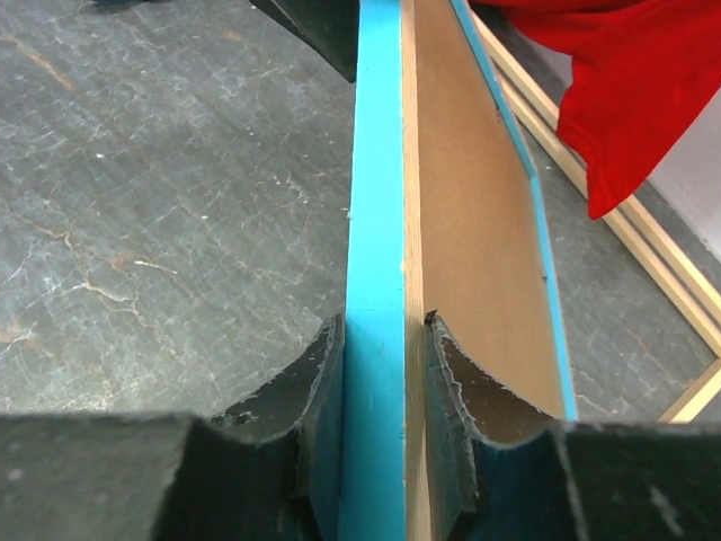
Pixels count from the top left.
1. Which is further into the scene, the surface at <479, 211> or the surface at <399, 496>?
the surface at <479, 211>
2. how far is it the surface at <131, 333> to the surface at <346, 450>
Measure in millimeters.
302 millimeters
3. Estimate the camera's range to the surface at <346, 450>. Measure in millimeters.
121 millimeters
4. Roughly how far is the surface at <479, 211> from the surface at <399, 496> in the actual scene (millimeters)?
172 millimeters
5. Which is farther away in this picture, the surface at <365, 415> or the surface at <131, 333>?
the surface at <131, 333>
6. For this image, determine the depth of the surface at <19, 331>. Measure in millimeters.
359 millimeters
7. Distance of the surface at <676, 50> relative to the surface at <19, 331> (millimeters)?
513 millimeters
